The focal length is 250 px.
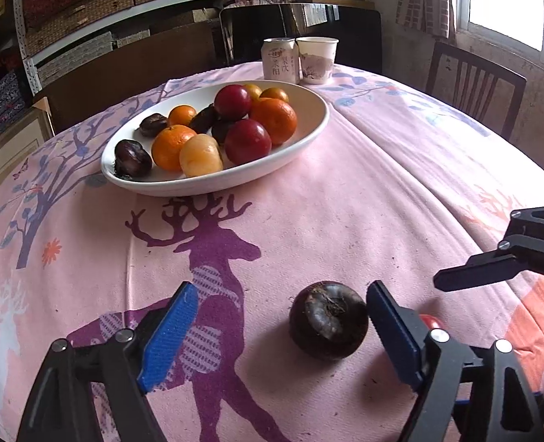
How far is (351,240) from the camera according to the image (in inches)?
6.54

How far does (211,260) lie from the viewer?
16.3cm

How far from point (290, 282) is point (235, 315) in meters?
0.039

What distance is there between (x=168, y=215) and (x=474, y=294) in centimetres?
23.7

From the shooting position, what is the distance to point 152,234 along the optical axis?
0.183 m

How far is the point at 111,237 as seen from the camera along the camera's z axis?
0.183 meters

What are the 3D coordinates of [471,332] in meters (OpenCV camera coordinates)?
(0.119, 0.067, 0.104)

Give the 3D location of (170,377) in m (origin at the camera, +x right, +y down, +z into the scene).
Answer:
(-0.057, 0.086, 0.111)

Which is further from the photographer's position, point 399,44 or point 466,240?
point 399,44

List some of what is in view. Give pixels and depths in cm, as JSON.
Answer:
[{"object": "drink can", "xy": [280, 60], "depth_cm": 35.4}, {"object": "paper cup", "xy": [316, 60], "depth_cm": 35.8}, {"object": "dark brown round fruit", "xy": [328, 320], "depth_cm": 10.5}, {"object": "white oval bowl", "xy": [186, 188], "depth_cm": 16.9}, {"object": "wooden chair", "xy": [471, 82], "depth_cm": 53.2}]

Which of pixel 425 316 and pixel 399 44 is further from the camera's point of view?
pixel 399 44

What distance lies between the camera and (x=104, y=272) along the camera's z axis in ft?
0.526

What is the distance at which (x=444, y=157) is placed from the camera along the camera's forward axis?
0.221 meters

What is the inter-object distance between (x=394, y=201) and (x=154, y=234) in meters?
0.195

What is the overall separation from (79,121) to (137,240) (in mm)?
1102

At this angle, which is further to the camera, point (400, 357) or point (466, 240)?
point (466, 240)

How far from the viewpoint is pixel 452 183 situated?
19.3 centimetres

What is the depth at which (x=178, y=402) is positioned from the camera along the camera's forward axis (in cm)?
10.1
